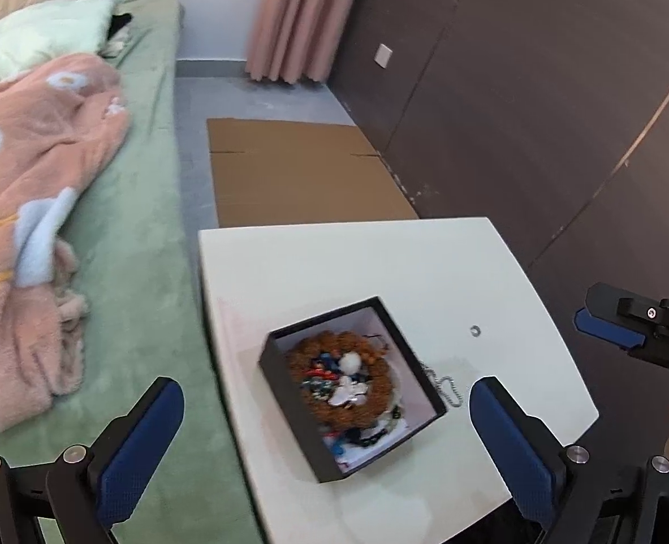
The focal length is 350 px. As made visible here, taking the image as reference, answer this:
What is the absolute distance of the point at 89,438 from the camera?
0.199 m

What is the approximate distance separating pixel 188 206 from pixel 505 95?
978 millimetres

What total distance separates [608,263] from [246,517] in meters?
0.831

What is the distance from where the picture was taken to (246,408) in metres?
0.262

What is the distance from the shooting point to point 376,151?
1427 mm

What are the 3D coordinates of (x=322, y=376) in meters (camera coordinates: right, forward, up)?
(-0.009, 0.275, -0.085)

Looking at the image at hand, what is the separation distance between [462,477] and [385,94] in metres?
1.386

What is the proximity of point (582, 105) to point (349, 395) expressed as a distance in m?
0.838

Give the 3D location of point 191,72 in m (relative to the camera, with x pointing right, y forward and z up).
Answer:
(-0.700, 1.418, 0.993)

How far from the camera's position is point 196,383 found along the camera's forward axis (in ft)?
0.874

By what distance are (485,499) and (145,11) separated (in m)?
1.465

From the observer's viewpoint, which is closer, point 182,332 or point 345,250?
point 182,332

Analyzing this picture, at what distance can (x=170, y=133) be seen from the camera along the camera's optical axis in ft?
1.530

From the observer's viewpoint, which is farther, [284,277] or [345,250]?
[345,250]

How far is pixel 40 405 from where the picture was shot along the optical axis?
18.4cm

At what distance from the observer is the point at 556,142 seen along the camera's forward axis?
699mm

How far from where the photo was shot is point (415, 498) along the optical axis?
0.252 meters

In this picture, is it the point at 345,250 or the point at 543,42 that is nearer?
the point at 345,250

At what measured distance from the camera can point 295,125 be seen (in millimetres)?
1387

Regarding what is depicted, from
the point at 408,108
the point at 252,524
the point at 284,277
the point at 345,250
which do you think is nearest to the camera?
the point at 252,524

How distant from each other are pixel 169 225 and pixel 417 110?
108.1 cm

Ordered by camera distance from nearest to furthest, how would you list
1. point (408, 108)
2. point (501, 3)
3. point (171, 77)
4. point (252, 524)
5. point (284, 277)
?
point (252, 524) → point (284, 277) → point (171, 77) → point (501, 3) → point (408, 108)

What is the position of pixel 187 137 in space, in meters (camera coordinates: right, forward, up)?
(-0.543, 1.147, 0.505)
